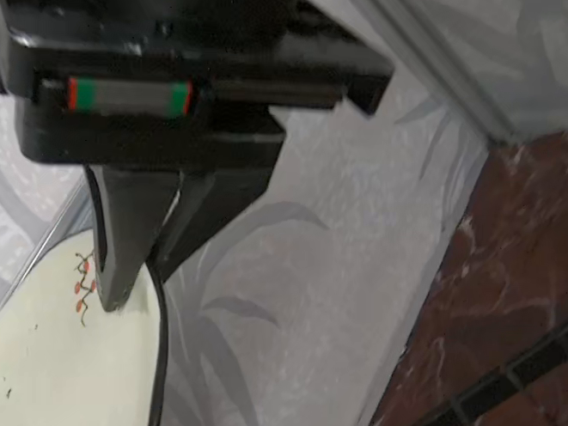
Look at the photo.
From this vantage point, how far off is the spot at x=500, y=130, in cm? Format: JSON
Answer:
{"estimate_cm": 86.5}
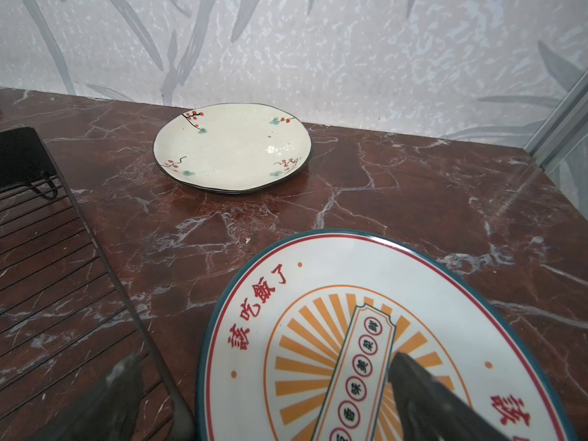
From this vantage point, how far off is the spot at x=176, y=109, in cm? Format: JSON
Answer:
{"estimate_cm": 39.9}
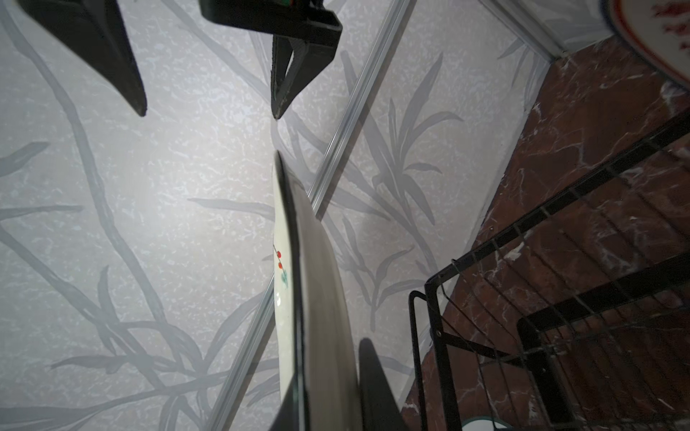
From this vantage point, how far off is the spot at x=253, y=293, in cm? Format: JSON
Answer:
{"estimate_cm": 50.0}
